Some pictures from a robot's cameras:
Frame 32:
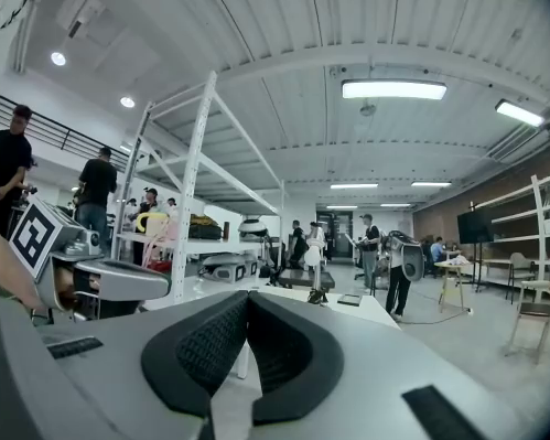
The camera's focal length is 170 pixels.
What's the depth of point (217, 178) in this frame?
100 cm

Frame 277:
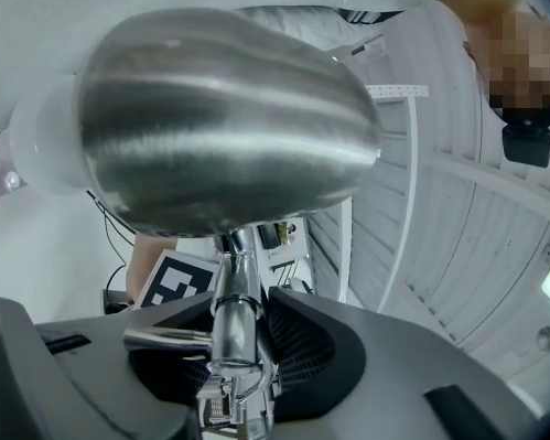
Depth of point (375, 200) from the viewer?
108 cm

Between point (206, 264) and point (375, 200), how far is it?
122 cm

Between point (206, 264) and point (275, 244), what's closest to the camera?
Point (206, 264)

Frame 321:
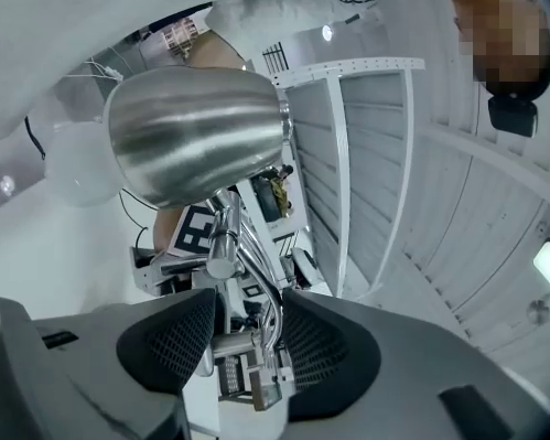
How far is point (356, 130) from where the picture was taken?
103 cm

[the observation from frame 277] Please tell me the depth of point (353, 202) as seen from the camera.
136 cm

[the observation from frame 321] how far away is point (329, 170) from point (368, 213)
72 cm

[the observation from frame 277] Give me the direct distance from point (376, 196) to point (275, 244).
76 cm

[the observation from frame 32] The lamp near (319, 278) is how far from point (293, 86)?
215 cm

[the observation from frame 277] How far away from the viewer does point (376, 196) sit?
106 cm

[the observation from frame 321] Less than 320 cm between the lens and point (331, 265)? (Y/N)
Y

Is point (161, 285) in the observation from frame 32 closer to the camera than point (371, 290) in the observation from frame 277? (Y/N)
Y

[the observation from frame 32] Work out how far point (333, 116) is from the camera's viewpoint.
222 cm

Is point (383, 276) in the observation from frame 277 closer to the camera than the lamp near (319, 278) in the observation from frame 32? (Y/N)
N

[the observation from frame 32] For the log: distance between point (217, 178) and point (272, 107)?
175 cm

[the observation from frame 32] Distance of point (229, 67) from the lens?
139 cm

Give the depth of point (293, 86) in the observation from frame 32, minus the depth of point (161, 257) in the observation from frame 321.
156 cm

